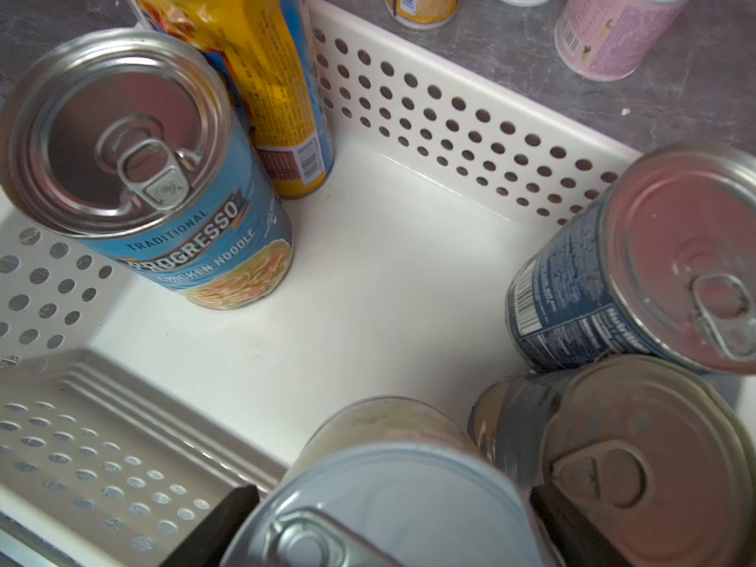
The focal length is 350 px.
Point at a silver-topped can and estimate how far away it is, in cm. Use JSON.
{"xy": [688, 271], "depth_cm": 13.2}
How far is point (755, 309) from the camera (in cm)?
12.9
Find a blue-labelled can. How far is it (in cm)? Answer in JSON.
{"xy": [126, 160], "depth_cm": 13.5}
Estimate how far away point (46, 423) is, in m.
0.182
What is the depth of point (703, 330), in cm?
12.7
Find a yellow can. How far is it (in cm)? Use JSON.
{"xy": [252, 35], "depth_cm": 13.9}
